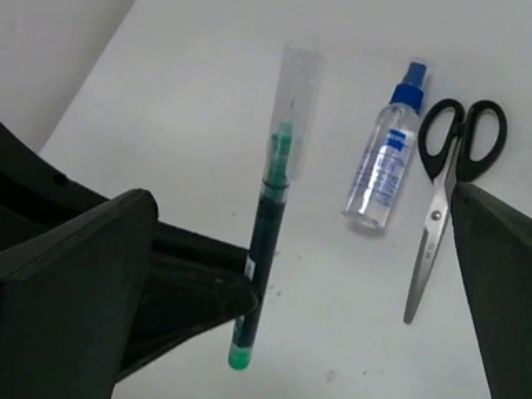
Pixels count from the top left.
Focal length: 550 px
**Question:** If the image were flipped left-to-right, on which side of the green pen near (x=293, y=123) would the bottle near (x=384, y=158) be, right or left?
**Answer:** left

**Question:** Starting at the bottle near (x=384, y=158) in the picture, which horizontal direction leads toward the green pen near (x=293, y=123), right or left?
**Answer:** left

